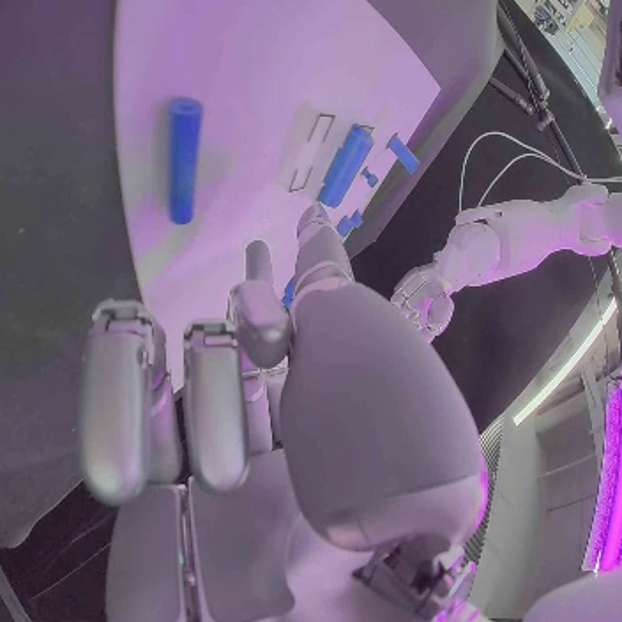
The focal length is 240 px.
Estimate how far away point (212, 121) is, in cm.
9.6
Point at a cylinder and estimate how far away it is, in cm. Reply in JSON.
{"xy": [182, 156], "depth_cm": 8.3}
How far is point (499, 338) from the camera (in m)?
0.88
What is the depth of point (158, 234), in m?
0.12
